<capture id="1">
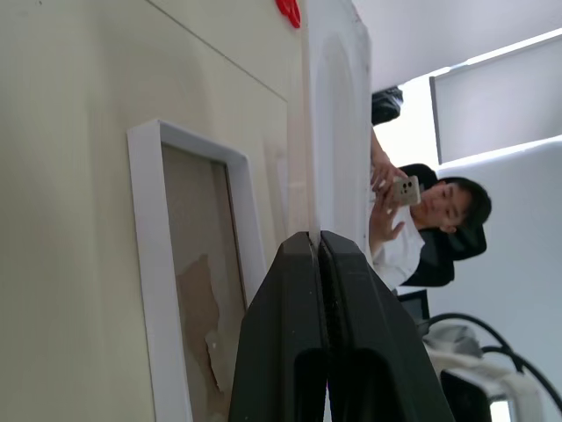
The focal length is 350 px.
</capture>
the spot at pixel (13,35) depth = 13.2 centimeters
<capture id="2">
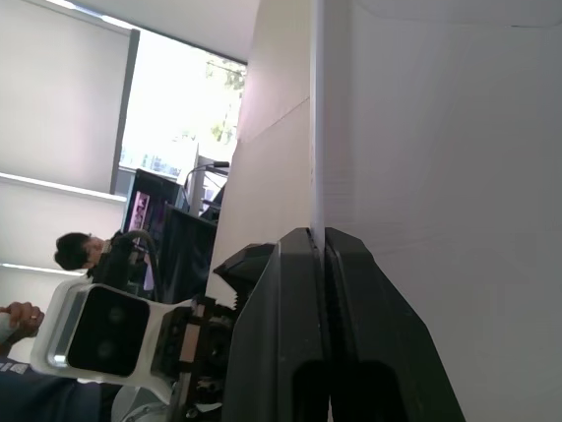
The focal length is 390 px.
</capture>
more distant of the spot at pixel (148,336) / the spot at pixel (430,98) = the spot at pixel (148,336)
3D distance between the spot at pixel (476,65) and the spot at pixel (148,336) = 19.7 centimeters
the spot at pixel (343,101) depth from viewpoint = 11.5 centimeters
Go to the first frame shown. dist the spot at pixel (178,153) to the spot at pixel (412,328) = 17.6 centimeters
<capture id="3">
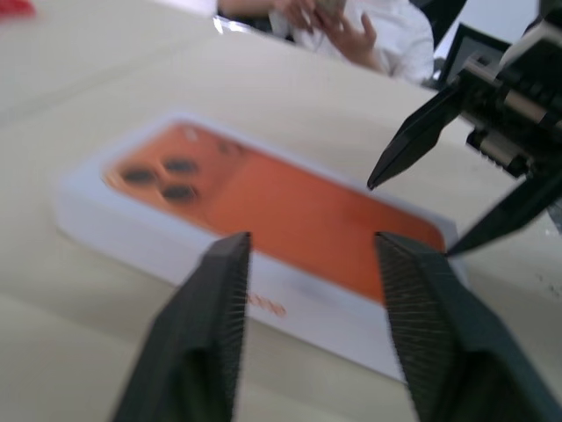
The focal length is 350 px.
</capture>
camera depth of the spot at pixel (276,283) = 12.7 centimeters
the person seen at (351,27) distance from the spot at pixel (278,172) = 76.9 centimeters
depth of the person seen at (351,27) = 80.5 centimeters
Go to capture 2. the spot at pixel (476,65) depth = 12.1 centimeters
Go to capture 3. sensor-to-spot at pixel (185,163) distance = 16.2 centimeters
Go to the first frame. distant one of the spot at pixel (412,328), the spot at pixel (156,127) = the spot at pixel (156,127)
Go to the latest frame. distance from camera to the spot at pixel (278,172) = 17.9 centimeters
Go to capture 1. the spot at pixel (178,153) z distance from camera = 20.7 centimeters
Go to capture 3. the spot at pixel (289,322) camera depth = 13.3 centimeters
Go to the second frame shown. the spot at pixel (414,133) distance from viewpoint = 11.4 centimeters
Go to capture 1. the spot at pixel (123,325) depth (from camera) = 15.0 centimeters
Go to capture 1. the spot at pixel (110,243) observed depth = 15.4 centimeters
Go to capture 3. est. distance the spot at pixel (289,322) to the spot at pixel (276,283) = 1.8 centimeters
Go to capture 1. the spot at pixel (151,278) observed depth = 16.6 centimeters
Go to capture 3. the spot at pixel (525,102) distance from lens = 15.3 centimeters
